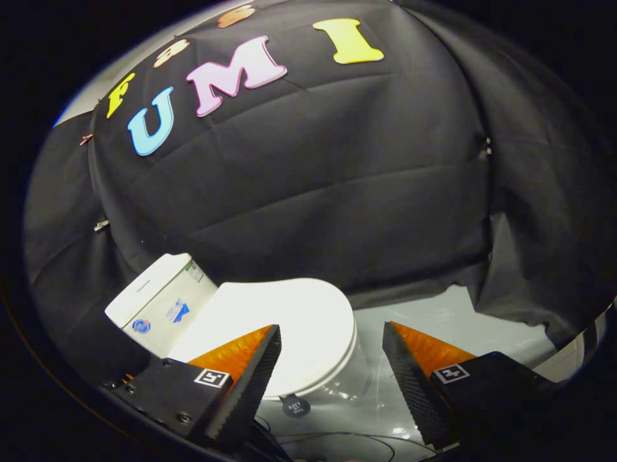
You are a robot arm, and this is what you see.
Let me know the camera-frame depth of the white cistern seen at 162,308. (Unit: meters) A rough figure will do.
Somewhere near 0.44 meters.
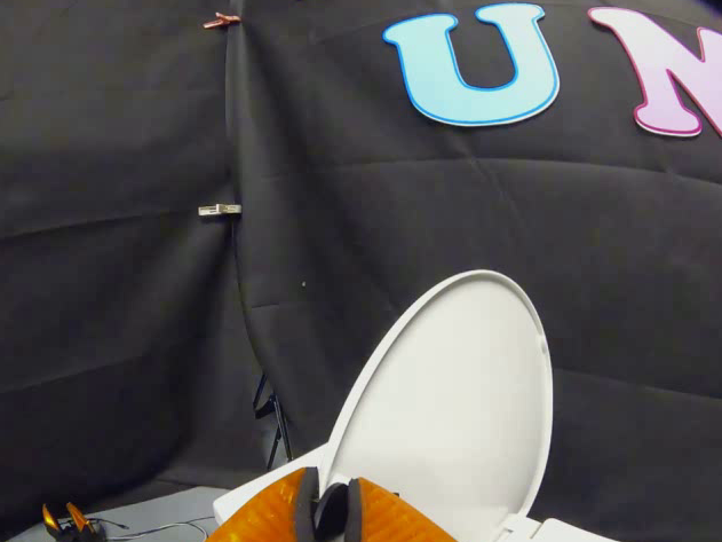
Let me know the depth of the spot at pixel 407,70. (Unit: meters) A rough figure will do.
Somewhere near 0.69 meters.
